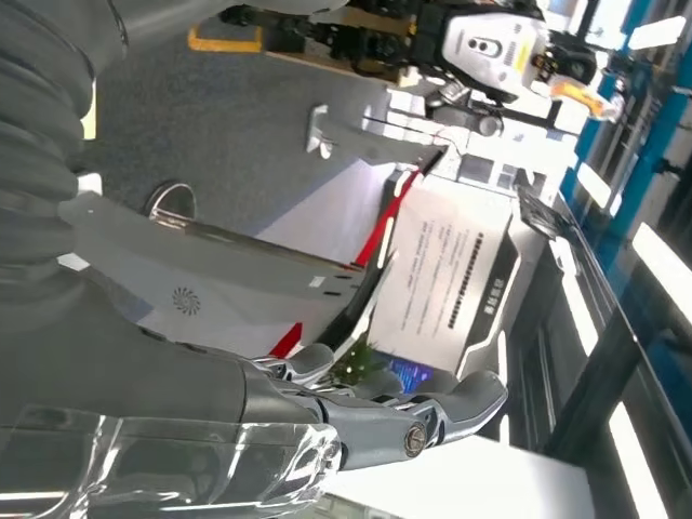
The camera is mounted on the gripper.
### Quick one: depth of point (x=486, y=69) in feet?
6 ft

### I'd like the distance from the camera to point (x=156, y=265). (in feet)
4 ft

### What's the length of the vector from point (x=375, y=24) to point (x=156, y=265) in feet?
4 ft

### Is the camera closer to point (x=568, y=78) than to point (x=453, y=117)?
yes

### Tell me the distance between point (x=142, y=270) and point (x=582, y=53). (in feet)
5 ft

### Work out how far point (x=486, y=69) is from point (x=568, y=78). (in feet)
1 ft

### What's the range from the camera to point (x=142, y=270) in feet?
5 ft

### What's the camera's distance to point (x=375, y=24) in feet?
6 ft

